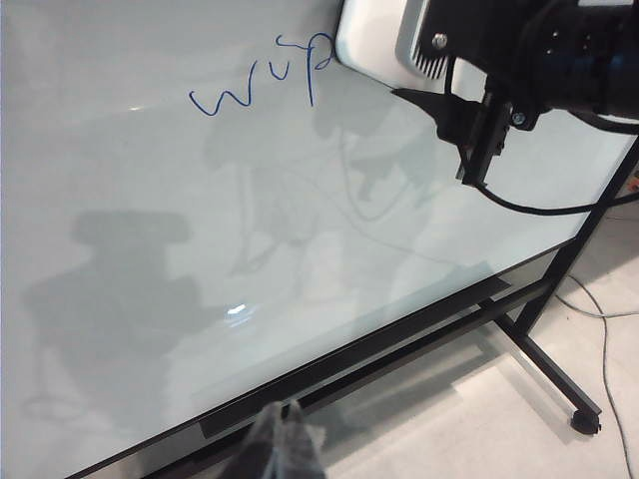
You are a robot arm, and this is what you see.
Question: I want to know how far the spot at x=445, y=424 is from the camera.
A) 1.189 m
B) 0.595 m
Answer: A

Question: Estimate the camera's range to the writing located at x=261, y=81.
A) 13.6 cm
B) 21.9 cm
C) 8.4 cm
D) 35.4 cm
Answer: D

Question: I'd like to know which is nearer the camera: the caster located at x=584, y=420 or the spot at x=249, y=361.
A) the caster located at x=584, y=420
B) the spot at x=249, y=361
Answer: B

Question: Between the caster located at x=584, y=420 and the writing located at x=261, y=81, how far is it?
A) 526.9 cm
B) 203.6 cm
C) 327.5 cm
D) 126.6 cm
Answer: D

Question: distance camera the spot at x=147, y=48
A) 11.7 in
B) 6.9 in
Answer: A

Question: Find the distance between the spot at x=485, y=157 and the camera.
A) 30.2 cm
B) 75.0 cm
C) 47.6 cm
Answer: A

